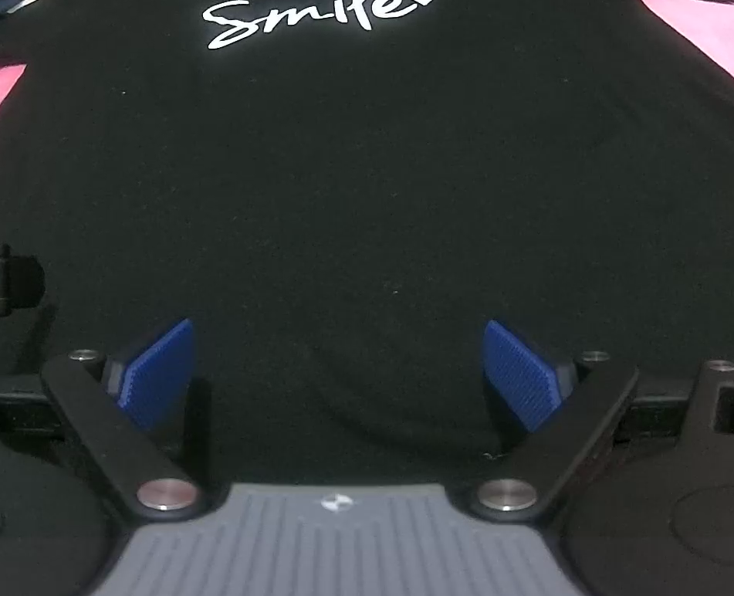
The actual distance between point x=301, y=174 and point x=134, y=88 is close to 15.6 centimetres.
Point x=293, y=69 appears at a camera distance of 29.6 centimetres.
Point x=181, y=113 is at a depth of 28.1 centimetres.
